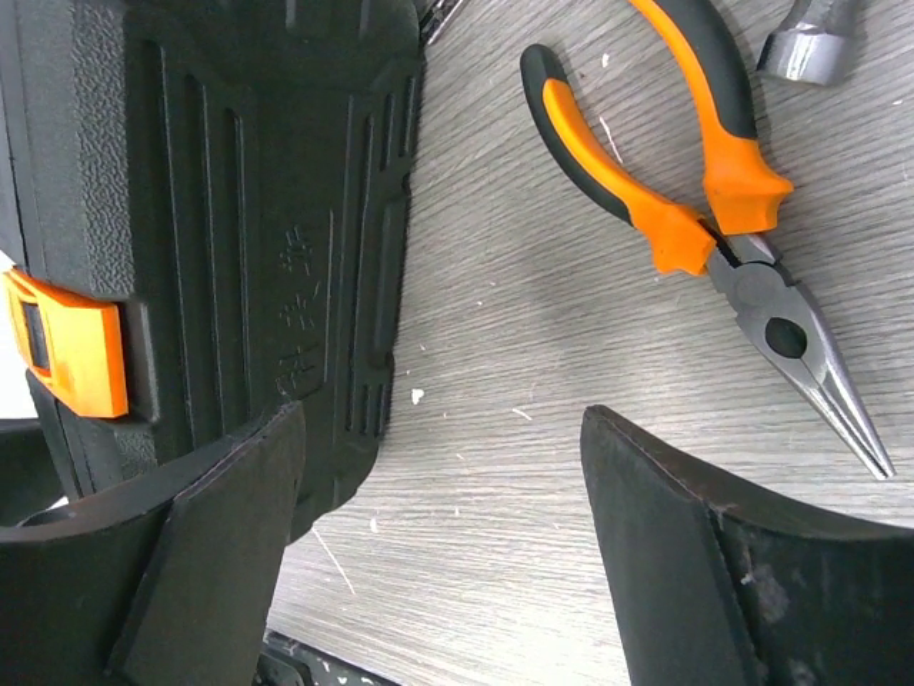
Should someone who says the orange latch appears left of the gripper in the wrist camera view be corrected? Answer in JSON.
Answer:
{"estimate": "no"}
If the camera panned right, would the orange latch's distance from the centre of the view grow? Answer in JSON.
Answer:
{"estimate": "yes"}
